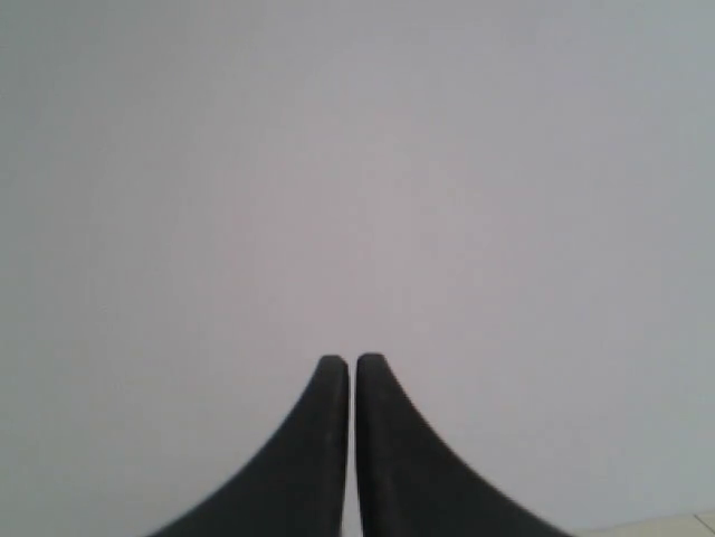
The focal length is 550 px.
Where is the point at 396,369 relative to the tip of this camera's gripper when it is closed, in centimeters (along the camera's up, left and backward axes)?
(-12.6, -5.1, -57.9)

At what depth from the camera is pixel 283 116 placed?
66.4cm

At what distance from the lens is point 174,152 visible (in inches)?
25.97

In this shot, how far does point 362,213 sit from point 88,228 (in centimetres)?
32.9

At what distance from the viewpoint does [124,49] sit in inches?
25.48

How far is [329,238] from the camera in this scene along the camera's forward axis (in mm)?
679

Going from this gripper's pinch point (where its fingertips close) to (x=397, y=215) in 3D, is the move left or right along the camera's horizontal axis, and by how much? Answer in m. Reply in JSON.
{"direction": "right", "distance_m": 0.051}

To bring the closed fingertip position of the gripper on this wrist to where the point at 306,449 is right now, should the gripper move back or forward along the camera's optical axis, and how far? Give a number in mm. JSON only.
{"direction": "back", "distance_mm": 41}

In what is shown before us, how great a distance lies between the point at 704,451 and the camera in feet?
2.352

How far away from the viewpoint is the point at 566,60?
0.681 metres

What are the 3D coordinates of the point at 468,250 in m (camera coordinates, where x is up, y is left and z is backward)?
(-0.006, -0.141, -0.689)

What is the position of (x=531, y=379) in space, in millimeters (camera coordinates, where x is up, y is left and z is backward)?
(-171, -223, -705)

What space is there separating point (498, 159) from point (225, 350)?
1.357 ft

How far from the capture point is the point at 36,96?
646 mm

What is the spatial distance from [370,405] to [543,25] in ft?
2.278

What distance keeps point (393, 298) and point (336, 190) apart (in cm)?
15.2

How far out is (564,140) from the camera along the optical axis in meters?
0.684

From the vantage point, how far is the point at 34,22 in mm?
639

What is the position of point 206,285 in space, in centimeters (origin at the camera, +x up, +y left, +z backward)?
(-5.0, 18.4, -67.6)

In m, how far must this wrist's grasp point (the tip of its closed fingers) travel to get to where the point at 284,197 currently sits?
0.566

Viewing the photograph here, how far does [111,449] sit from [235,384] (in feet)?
0.566

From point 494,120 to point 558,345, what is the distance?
0.294 metres
